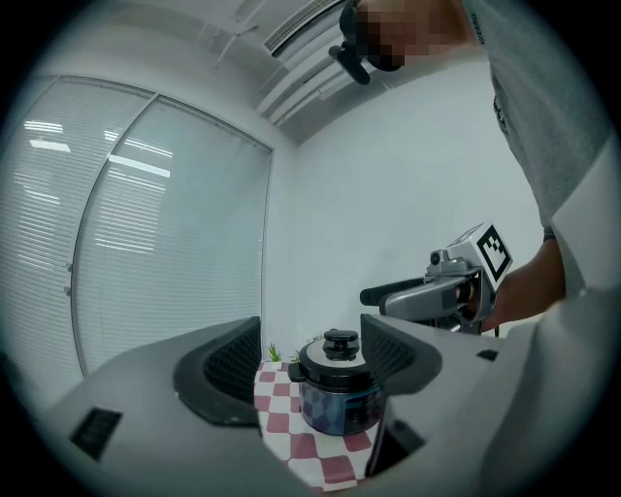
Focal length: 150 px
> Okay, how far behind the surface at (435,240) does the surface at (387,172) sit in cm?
about 20.3 cm
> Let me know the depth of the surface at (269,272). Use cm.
about 95.6 cm
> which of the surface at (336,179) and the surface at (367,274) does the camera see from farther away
the surface at (336,179)
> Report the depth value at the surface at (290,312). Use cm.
about 101.6 cm
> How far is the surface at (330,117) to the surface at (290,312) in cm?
about 181.2 cm
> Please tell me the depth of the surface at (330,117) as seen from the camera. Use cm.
about 118.0 cm
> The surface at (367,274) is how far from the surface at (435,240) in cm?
about 38.0 cm
